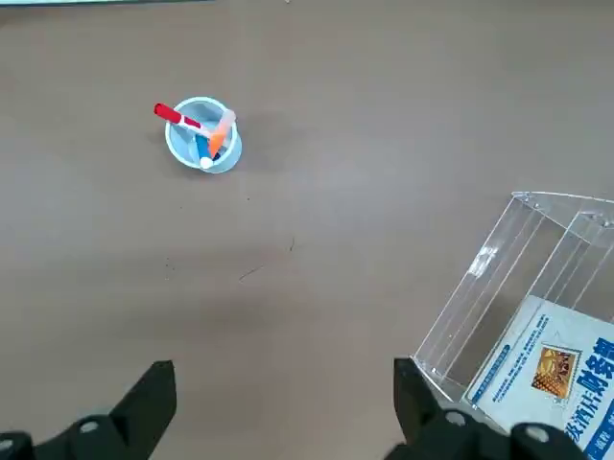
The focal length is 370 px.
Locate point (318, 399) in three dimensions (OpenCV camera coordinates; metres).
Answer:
(0.016, 0.270, 0.596)

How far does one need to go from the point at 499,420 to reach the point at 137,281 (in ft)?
1.769

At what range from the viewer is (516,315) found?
51.4 cm

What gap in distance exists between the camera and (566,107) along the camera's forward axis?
585 mm

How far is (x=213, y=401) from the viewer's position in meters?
0.588

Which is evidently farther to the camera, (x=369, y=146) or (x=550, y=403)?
(x=369, y=146)

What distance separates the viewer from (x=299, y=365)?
1.941 feet

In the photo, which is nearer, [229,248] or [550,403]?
[550,403]

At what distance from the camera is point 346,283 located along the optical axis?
0.588 m

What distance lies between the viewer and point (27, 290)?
1.855ft

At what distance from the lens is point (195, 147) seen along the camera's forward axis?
20.73 inches

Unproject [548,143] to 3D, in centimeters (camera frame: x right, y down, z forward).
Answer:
(38.2, -14.1, 58.7)

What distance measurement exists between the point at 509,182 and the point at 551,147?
3.43 inches

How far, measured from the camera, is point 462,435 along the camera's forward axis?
3.46 inches

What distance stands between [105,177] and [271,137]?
10.24 inches

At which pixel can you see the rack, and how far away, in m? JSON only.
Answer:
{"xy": [481, 287], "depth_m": 0.594}

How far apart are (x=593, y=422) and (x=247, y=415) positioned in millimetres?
455
